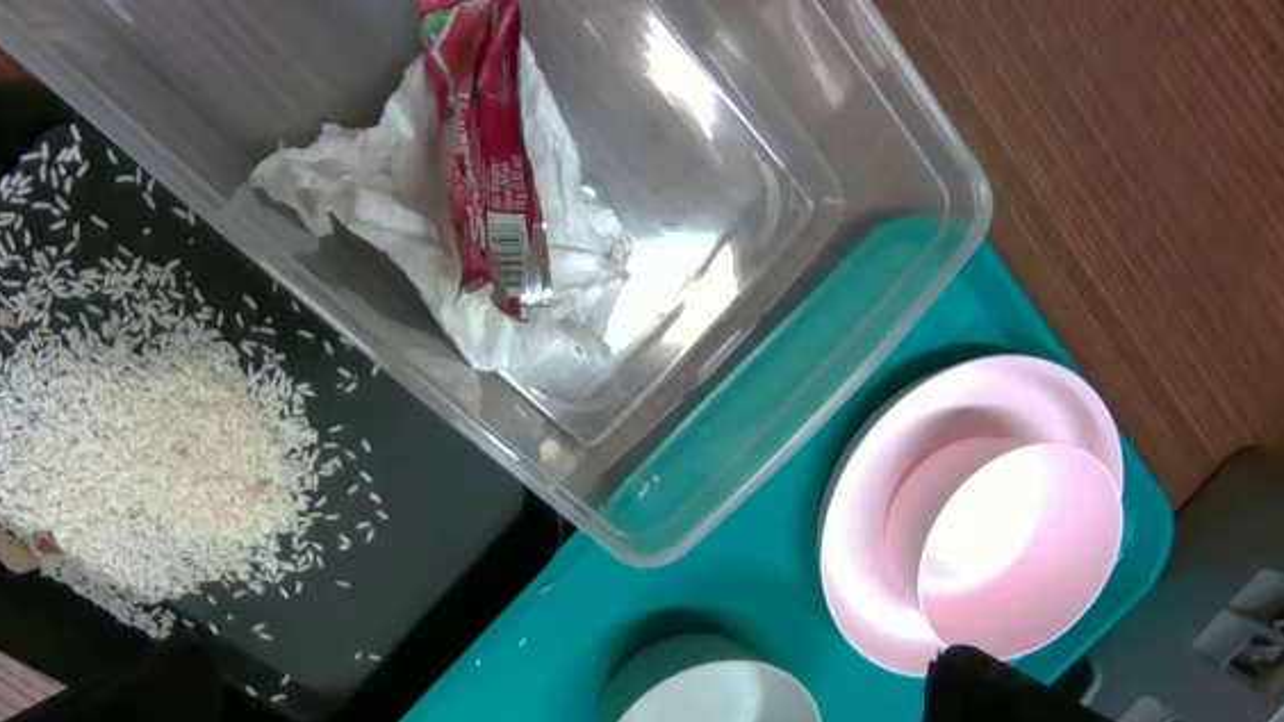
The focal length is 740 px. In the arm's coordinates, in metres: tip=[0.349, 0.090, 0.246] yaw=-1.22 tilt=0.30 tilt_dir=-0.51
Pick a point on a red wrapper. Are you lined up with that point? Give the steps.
Red wrapper: pixel (479, 92)
Where the gripper would land: (450, 359)
Gap right in the picture ≈ 0.012 m
Gap up in the picture ≈ 0.100 m
Picture right, in the arm's axes = (cos(yaw), sin(yaw)) = (cos(-1.22), sin(-1.22)) = (0.344, -0.939)
Picture up, in the arm's axes = (-sin(yaw), cos(yaw)) = (0.939, 0.344)
Move = gap right · picture right + gap up · picture up = 0.012 · (0.344, -0.939) + 0.100 · (0.939, 0.344) = (0.098, 0.023) m
Goal = tip + move = (0.349, 0.090) + (0.098, 0.023) = (0.447, 0.113) m
Distance to move = √(0.098² + 0.023²) = 0.101 m
Lined up (within 0.02 m)? 0.101 ≥ 0.02, so no
